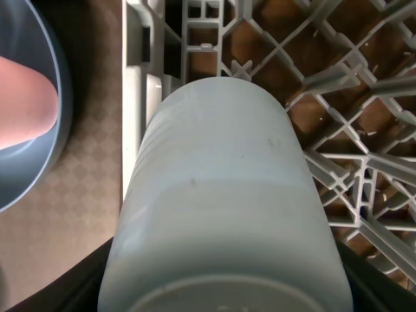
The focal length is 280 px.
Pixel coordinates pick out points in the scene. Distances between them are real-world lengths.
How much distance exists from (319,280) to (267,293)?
1.2 cm

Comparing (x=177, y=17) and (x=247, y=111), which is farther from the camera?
(x=177, y=17)

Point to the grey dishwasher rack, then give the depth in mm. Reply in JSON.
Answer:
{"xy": [389, 130], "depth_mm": 217}

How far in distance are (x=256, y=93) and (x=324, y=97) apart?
0.13m

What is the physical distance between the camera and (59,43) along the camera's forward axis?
21.1 centimetres

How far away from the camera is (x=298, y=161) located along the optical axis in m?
0.09

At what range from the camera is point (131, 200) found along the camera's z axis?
0.259 ft

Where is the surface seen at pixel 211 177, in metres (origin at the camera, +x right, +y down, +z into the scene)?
(0.001, 0.005, 0.071)

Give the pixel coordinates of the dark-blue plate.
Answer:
(26, 178)

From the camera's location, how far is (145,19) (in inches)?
5.68

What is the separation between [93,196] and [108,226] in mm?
30

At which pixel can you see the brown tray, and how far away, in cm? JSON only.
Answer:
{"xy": [86, 225], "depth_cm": 26.1}

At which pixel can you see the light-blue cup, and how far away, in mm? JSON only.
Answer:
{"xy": [224, 173], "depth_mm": 72}

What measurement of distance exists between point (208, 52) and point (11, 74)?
0.14m

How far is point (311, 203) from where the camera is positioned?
7.4 centimetres

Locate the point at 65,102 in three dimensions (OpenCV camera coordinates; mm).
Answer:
(-103, -38, 203)

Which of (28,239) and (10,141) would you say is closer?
(10,141)

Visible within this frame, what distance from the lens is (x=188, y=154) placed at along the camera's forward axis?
80 millimetres

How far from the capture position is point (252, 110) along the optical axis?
0.320ft

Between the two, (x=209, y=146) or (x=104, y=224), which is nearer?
(x=209, y=146)

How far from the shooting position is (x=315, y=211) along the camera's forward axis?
0.237 feet
